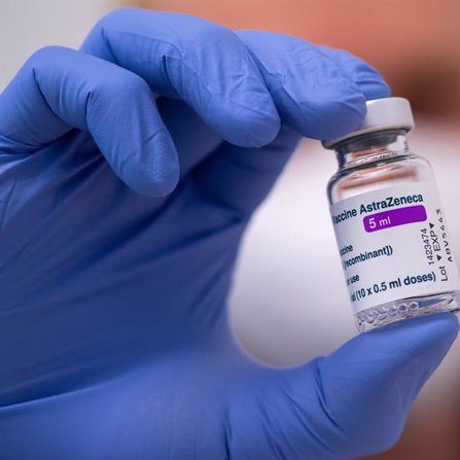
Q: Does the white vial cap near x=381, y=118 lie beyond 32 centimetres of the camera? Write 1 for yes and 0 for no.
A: 0
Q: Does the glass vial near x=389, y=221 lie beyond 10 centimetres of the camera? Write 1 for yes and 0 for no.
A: 1
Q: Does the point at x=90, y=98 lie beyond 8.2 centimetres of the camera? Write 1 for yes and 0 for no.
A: 1
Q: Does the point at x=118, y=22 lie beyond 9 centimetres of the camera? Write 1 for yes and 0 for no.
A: 1
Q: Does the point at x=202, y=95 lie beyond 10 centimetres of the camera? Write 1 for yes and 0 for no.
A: 1
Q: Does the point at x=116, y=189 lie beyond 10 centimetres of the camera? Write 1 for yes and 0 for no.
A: 1
